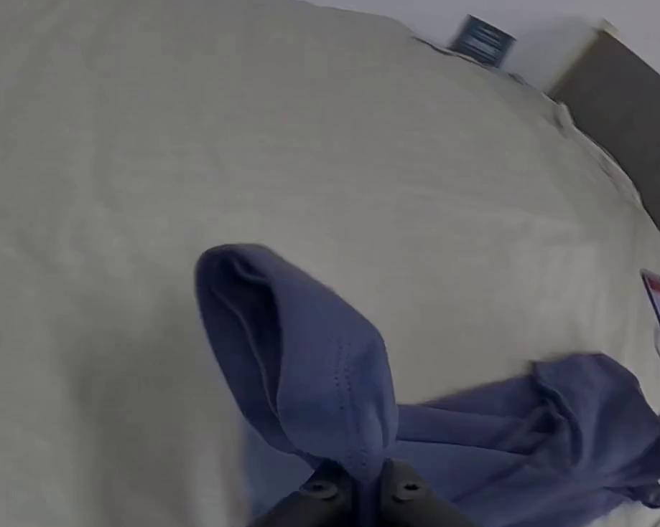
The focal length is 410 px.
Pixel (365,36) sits 0.813 m from the camera.
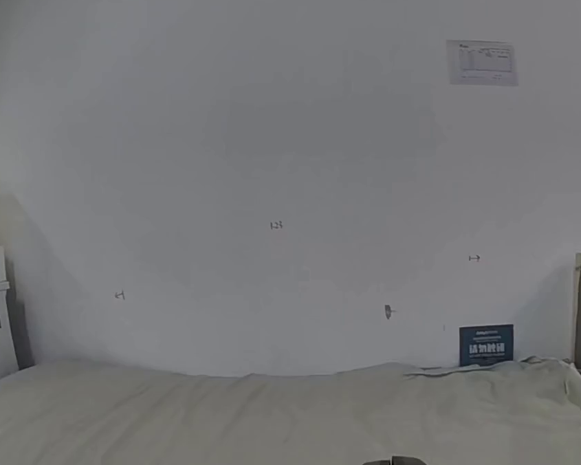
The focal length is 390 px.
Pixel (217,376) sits 1.199 m from the camera.
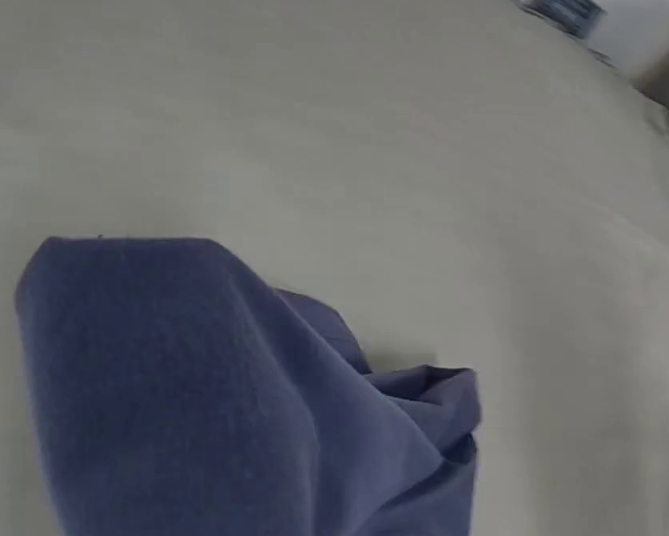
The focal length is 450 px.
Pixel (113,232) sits 0.212 m from the camera.
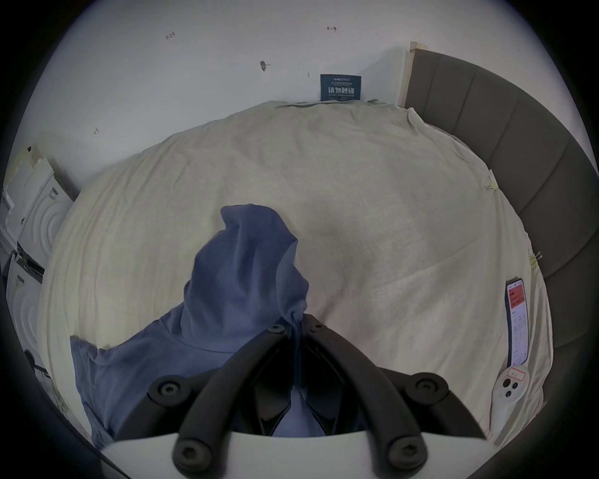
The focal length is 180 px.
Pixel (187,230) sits 0.245 m from the camera.
